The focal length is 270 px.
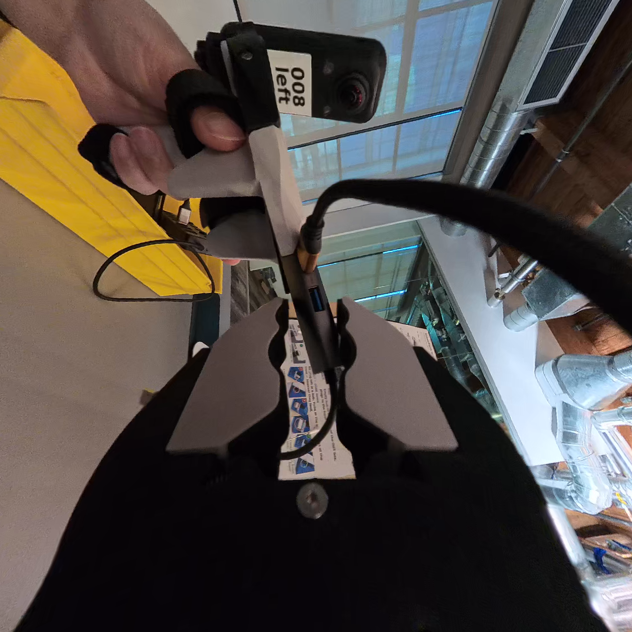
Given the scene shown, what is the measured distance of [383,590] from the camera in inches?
1.57

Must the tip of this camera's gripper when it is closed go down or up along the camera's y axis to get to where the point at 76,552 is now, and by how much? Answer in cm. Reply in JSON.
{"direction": "down", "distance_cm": 4.9}

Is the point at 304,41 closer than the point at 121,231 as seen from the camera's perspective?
Yes

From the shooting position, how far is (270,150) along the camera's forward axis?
0.375 ft

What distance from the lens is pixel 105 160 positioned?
0.16 m

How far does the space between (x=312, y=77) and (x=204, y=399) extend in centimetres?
21.4

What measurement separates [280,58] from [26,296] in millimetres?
297

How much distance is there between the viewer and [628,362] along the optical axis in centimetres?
174.2

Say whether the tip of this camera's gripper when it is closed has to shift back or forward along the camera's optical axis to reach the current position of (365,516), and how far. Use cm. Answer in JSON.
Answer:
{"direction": "back", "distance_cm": 9.7}

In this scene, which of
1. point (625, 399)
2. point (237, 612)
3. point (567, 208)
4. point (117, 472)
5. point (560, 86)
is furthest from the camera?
point (567, 208)

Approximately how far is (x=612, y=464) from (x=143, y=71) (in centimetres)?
344.2

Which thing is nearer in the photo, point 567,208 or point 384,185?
point 384,185

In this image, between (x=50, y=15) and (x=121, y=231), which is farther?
(x=121, y=231)

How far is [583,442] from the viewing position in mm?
2067

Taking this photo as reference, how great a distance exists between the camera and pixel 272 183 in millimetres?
114

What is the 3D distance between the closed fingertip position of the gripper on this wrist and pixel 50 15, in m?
0.20

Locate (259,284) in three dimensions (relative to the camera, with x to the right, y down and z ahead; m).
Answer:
(-0.902, -0.505, 4.262)

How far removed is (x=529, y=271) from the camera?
7.530ft

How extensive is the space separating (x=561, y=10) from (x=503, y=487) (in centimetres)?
268.8

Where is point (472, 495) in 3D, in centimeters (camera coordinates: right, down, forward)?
(3.2, 3.7, 5.4)

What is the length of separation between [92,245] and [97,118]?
0.22m

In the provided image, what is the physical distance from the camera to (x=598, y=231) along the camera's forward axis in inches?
65.42

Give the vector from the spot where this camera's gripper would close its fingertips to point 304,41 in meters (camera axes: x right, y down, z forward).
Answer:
(-0.006, -0.166, 0.021)

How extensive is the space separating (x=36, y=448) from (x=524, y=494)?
347mm

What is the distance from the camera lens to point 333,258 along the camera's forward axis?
182.72 inches

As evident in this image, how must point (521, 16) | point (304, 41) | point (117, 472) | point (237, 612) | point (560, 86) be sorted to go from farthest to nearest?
point (521, 16), point (560, 86), point (304, 41), point (117, 472), point (237, 612)

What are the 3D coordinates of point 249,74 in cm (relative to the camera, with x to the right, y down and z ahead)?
(-3.0, -10.8, 11.8)
